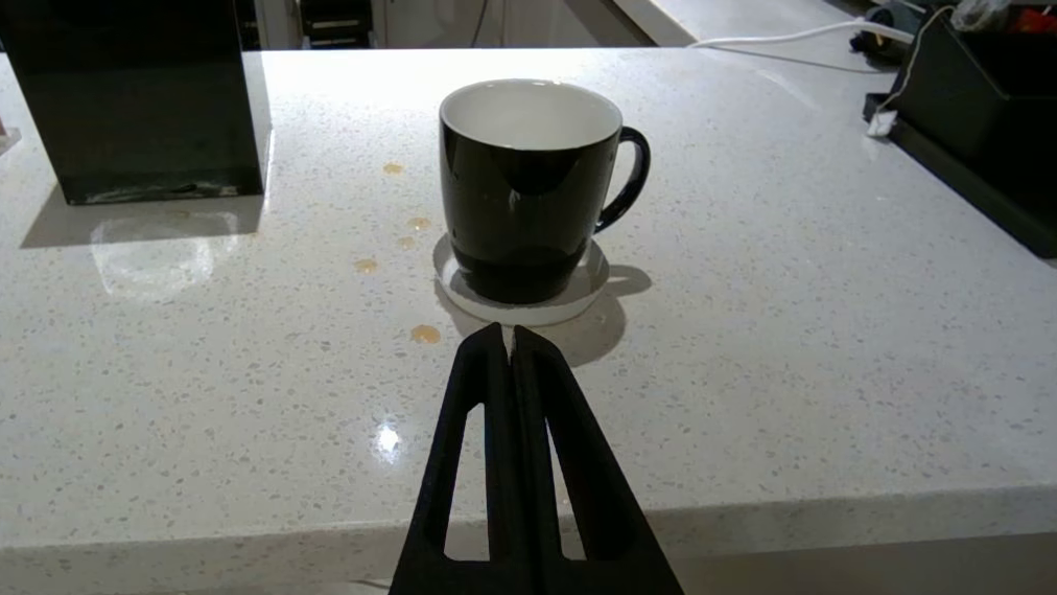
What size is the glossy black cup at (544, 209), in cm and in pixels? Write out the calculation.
Actual size ≈ 12.3 cm
Edges: (544, 81), (544, 299)
Size in the image = 299 − 81 = 218 px
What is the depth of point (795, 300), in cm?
39.9
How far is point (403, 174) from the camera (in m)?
0.511
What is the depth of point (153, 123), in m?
0.438
